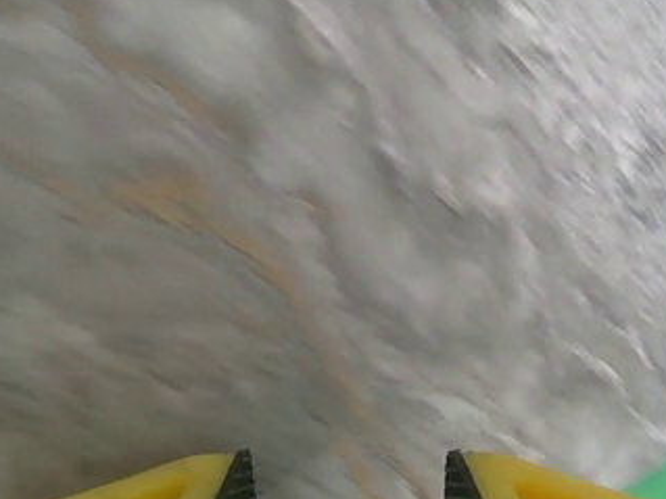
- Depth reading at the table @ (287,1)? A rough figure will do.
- Approximately 4 inches.
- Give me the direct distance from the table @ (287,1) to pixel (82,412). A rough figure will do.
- Somewhere around 2 inches.
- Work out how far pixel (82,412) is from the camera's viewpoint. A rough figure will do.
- Depth: 3 inches.
